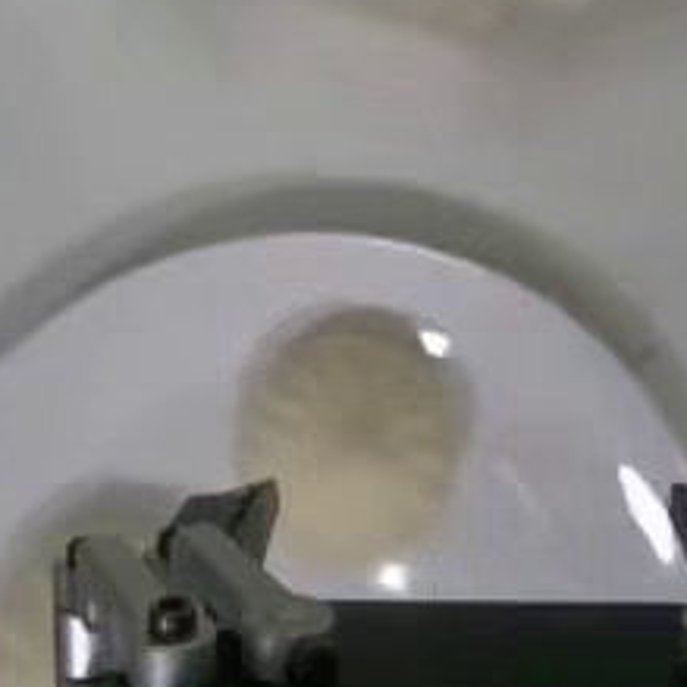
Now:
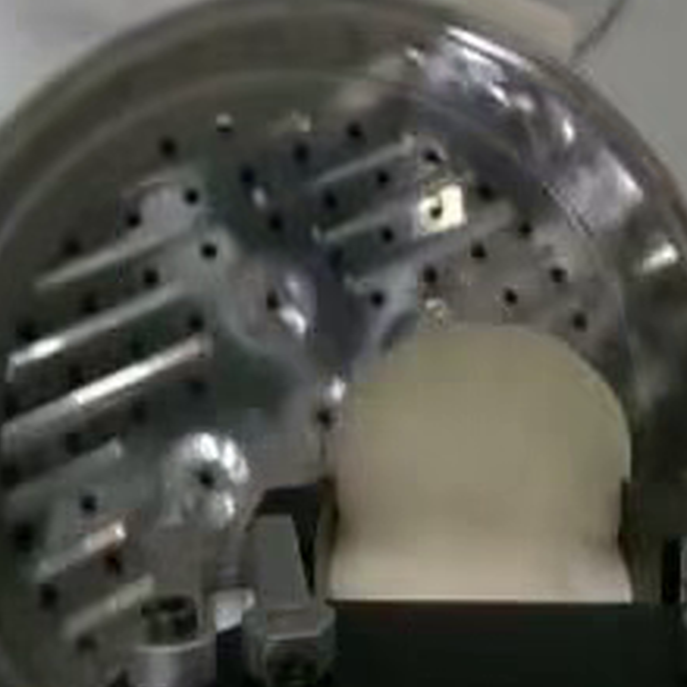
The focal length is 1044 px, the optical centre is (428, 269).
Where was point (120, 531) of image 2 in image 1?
out of view
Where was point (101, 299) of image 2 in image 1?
out of view
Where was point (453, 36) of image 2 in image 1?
out of view
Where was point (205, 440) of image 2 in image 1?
out of view
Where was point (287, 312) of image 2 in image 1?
out of view
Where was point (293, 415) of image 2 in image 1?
out of view
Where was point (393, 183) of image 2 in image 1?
out of view
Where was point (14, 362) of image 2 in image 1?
out of view
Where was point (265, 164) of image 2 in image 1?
out of view
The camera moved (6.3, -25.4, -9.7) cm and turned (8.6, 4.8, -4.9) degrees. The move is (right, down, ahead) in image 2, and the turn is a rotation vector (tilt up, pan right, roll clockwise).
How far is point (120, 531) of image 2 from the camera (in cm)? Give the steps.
Match in image 1: out of view, so can't triangulate
Depth by eye ≈ 37.9 cm
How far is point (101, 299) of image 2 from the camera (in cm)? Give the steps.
Match in image 1: out of view, so can't triangulate
Depth by eye ≈ 39.4 cm
